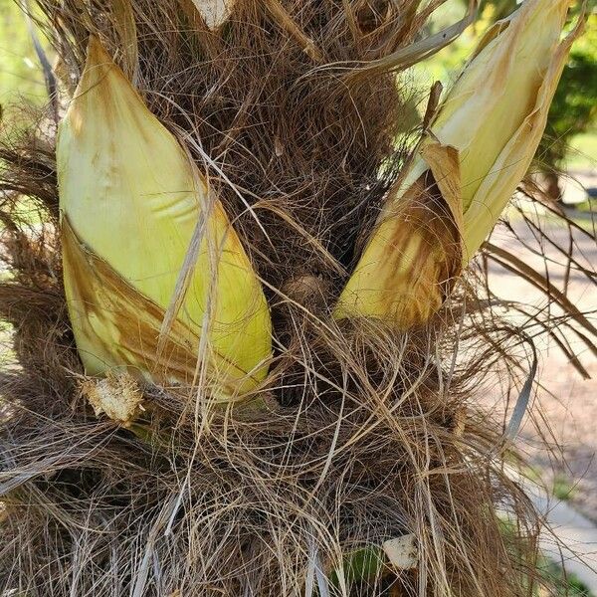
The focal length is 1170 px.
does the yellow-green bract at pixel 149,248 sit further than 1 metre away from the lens No.
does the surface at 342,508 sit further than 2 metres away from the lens No.
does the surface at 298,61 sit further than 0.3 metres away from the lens Yes.
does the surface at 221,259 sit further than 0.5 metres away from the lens Yes.
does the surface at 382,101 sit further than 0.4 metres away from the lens Yes.
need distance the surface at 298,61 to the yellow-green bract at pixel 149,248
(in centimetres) 17.4 centimetres.
